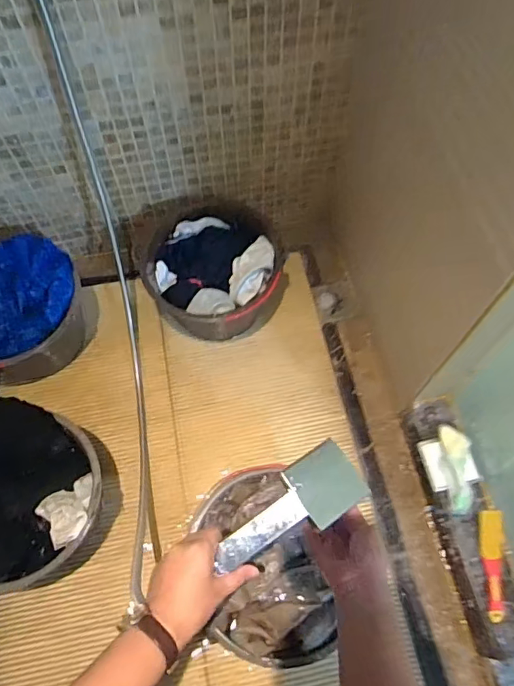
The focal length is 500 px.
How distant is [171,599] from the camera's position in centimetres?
47.9

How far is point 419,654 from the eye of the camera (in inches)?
31.29

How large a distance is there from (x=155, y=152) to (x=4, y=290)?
380 mm

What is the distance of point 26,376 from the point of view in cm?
100.7

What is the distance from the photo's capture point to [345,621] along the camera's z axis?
49.3 centimetres

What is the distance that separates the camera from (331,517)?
1.778 feet

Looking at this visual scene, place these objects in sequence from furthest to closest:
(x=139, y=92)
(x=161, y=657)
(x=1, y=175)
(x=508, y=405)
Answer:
(x=1, y=175), (x=139, y=92), (x=508, y=405), (x=161, y=657)

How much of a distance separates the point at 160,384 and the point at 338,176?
0.560 meters

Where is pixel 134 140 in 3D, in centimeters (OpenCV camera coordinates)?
(-22.5, -37.0, 91.7)

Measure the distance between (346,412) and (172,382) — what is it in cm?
35.7

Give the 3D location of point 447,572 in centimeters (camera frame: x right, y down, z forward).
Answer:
(31.9, 38.3, 83.9)

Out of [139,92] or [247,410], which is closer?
[139,92]

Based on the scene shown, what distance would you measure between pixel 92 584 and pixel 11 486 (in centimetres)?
23.3

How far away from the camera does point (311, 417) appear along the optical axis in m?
0.980

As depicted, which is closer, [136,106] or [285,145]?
[136,106]

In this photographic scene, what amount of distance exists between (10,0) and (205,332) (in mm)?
629

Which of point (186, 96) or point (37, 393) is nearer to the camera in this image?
point (186, 96)

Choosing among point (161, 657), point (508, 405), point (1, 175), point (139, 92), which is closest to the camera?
point (161, 657)

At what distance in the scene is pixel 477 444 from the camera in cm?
83.6

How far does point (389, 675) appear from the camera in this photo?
18.06 inches

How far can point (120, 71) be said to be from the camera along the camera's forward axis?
79.1 cm

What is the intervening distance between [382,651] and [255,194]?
87.8cm

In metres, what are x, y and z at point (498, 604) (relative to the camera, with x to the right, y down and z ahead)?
(0.352, 0.382, 0.733)
